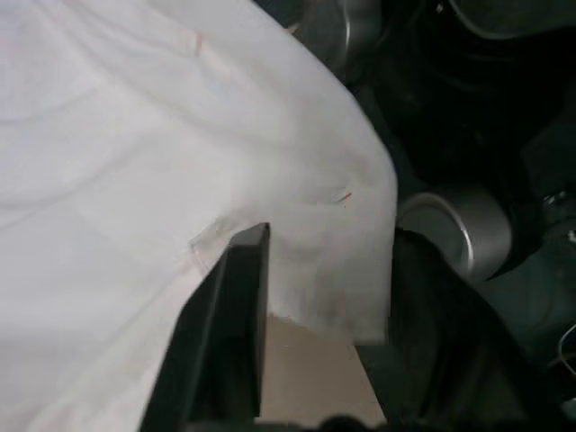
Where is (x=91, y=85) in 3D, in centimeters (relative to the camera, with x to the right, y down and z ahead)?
(-11.7, -7.7, 21.1)

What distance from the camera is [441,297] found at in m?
0.067

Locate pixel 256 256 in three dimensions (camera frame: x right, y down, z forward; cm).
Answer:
(-0.6, 0.9, 7.5)

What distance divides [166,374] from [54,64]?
235 mm

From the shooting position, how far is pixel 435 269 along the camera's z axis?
0.237 ft

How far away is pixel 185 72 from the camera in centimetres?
18.9

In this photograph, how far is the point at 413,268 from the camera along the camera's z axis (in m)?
0.074

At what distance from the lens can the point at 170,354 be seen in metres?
0.063

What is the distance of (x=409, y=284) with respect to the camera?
0.074 metres

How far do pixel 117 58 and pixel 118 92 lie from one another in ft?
0.076

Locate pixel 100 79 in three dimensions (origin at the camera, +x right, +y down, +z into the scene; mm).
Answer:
(-111, -80, 210)

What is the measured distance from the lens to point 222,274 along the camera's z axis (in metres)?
0.072

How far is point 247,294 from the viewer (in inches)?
2.65

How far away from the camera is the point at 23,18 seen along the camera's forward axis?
22.4cm

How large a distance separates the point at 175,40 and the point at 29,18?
0.356ft

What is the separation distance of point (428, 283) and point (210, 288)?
43mm
